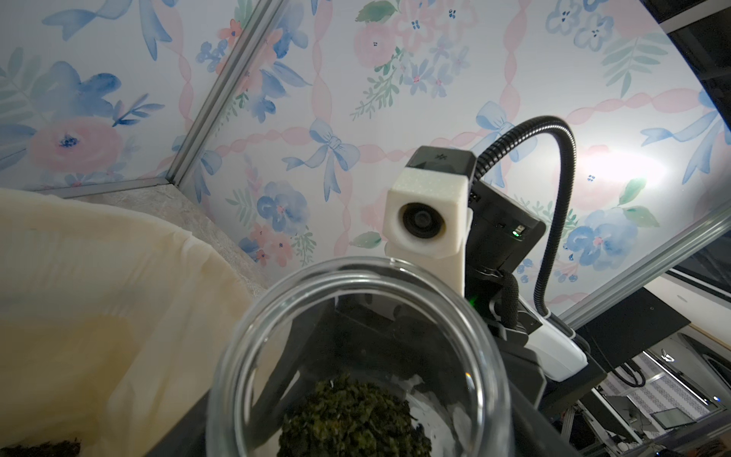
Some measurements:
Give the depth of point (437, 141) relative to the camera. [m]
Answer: 0.589
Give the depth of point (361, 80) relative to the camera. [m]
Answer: 0.586
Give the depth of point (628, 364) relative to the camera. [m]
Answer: 0.705
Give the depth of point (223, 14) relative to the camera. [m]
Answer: 0.507
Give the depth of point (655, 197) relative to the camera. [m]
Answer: 0.554
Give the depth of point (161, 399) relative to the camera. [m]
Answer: 0.213
